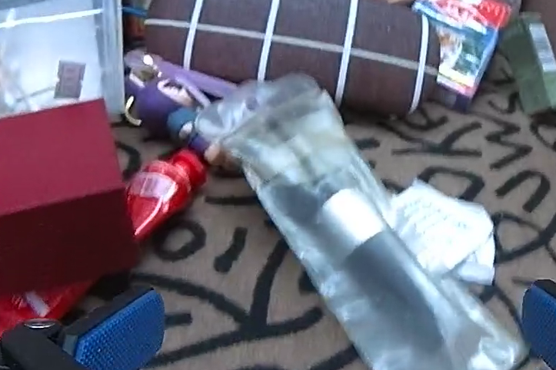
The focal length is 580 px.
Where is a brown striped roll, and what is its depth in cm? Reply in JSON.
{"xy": [284, 37], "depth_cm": 28.6}
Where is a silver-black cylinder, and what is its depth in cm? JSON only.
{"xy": [364, 231], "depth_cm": 20.8}
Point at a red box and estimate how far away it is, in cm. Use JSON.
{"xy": [31, 199], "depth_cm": 16.1}
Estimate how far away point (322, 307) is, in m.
0.21
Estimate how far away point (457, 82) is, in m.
0.34
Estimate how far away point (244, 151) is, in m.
0.22
